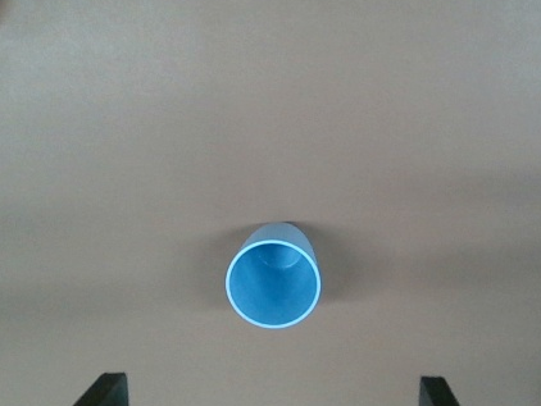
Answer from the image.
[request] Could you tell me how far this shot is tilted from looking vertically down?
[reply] Approx. 14 degrees.
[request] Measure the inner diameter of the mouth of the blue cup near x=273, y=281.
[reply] Approx. 72 millimetres.
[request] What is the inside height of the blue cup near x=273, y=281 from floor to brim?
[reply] Approx. 104 millimetres.
